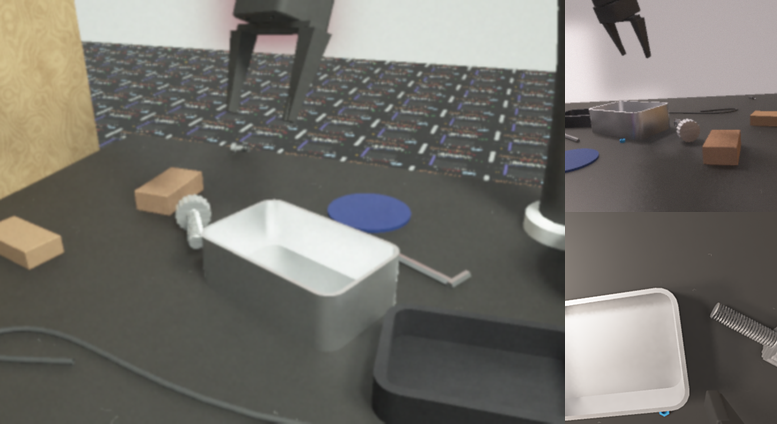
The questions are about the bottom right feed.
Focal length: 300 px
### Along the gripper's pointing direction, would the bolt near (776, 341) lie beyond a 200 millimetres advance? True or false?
false

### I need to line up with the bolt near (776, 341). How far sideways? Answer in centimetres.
13.1 to the right

